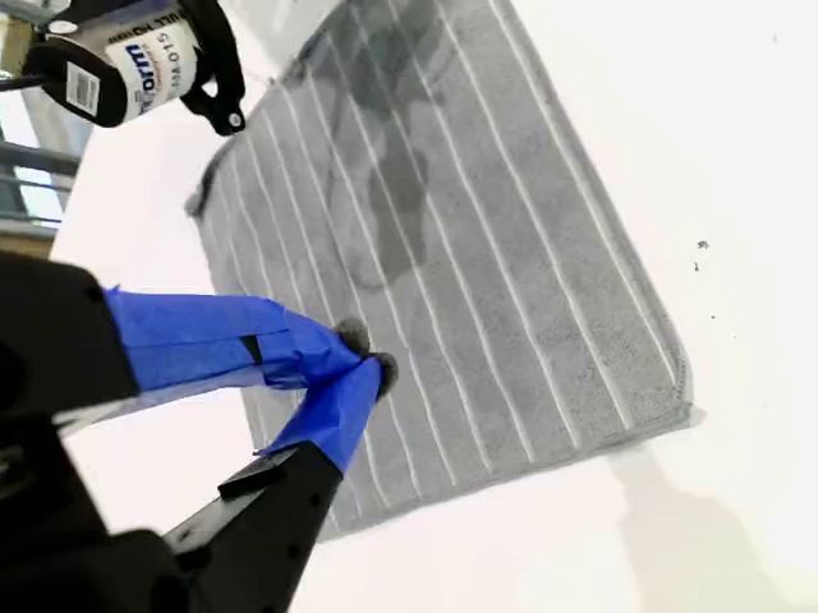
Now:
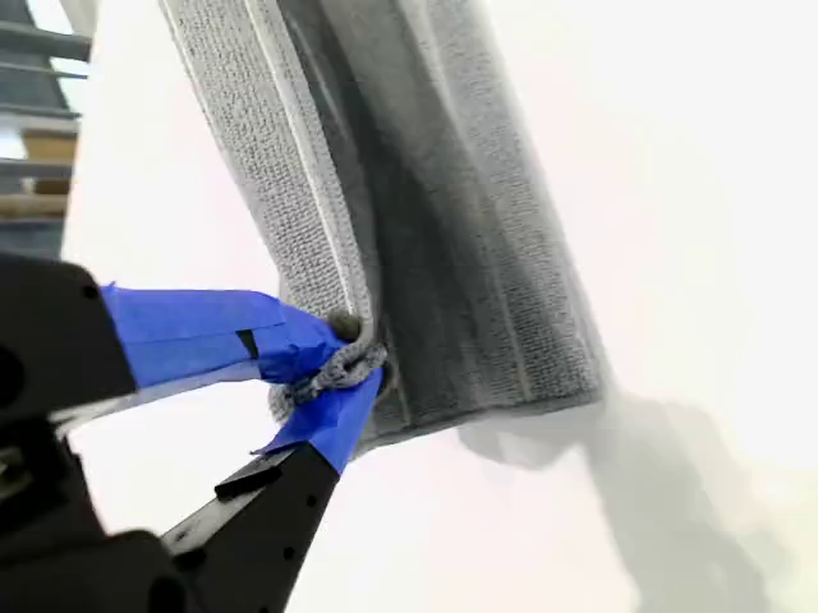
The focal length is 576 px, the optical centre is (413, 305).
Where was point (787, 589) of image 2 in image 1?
out of view
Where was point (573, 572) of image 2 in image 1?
out of view
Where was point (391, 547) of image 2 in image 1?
out of view
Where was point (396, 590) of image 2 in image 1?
out of view
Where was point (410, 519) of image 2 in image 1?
out of view
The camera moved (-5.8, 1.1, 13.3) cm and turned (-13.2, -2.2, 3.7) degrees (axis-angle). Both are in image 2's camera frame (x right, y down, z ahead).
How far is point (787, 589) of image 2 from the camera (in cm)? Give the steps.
Match in image 1: out of view, so can't triangulate
Depth ≈ 16.4 cm
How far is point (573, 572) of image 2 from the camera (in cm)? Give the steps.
Match in image 1: out of view, so can't triangulate
Depth ≈ 20.6 cm
